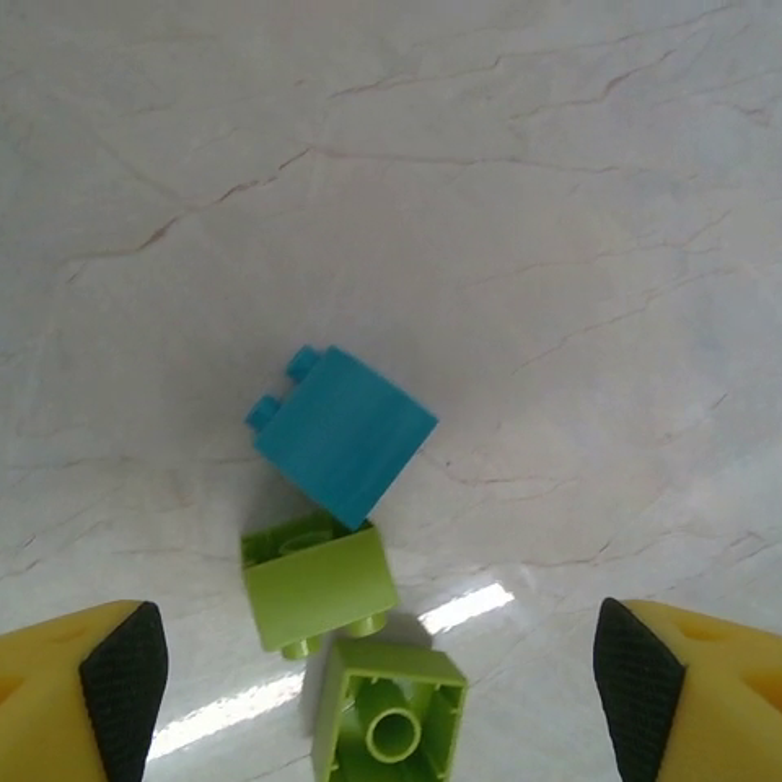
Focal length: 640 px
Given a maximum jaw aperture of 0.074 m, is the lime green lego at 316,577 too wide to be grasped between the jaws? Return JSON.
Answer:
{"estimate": false}
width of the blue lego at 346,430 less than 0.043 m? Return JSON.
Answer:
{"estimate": true}
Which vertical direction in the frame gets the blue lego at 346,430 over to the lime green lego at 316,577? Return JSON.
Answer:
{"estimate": "down"}
